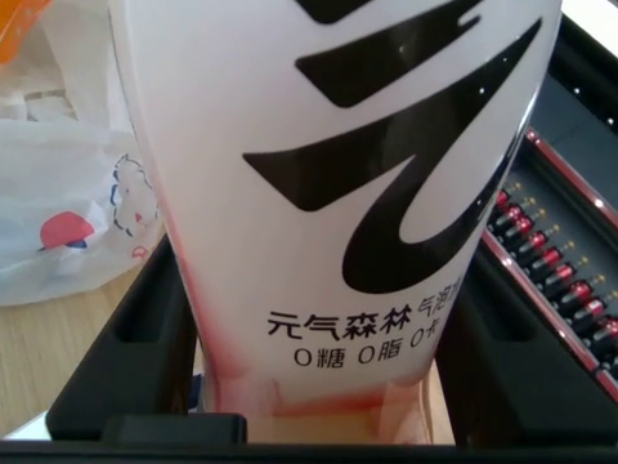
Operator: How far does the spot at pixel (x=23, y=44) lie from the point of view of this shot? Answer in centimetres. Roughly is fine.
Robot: 28 centimeters
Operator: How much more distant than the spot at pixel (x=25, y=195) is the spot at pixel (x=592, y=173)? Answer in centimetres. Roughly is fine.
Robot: 160 centimeters
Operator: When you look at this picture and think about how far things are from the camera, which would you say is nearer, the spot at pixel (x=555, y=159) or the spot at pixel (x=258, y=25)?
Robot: the spot at pixel (x=258, y=25)
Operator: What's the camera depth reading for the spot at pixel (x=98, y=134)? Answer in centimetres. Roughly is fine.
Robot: 21 centimeters
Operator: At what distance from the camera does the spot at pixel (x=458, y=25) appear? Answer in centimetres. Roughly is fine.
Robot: 5 centimeters
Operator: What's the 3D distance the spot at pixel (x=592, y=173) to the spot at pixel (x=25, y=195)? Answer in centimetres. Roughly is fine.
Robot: 206 centimeters
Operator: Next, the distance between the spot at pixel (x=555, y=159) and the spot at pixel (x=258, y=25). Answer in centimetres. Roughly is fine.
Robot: 202 centimeters
